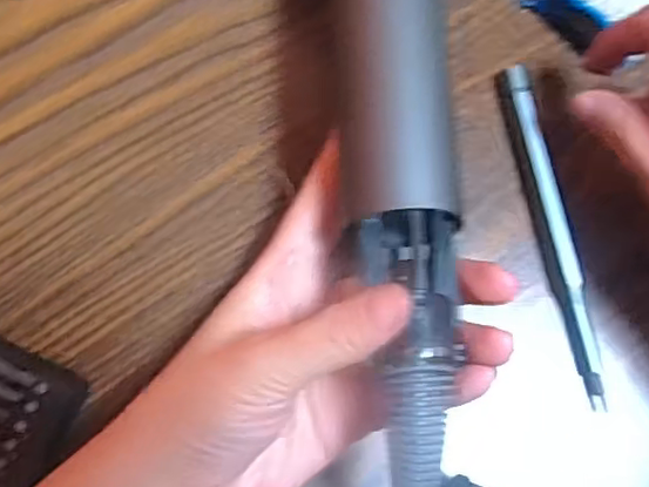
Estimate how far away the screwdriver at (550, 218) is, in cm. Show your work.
Edge pixels: (508, 68), (602, 412)
Real size across the view ≈ 13.8 cm
Apparent size = sqrt((602 - 508)^2 + (412 - 68)^2) = 357 px
Focal length ≈ 740 px
Distance from the camera = focal length * real size / apparent size = 740 * 13.8 / 357 = 28.6 cm
